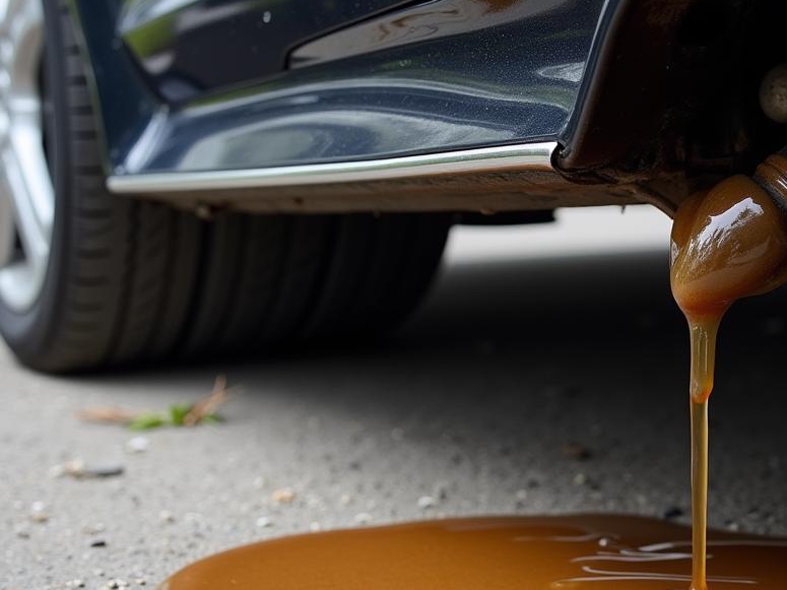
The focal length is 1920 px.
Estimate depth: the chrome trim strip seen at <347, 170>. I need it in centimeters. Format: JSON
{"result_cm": 182.3}
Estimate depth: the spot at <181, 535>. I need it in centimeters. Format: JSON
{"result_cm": 196.5}
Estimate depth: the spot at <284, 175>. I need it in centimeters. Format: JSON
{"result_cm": 193.9}
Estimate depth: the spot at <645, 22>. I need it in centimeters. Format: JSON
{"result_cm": 150.4}
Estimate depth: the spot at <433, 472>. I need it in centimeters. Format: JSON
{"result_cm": 217.8}
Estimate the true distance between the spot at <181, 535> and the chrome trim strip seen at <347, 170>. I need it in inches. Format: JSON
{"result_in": 16.8}
